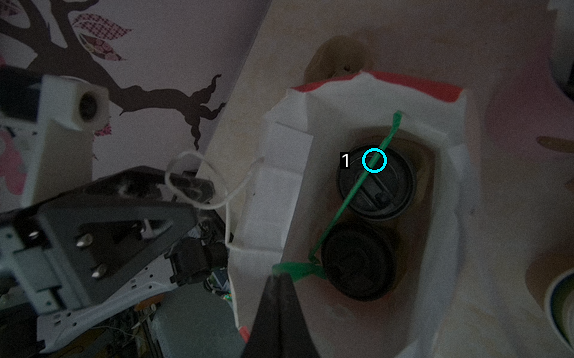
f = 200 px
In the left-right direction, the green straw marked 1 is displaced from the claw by 0.10 metres to the right.
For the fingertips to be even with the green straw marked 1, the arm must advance 0.12 metres.
